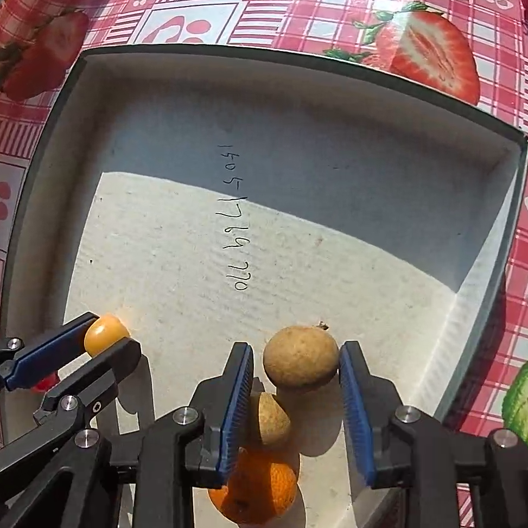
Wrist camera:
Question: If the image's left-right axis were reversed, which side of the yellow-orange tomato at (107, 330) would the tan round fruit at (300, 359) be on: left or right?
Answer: Left.

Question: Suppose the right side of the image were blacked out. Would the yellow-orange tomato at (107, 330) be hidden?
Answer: No.

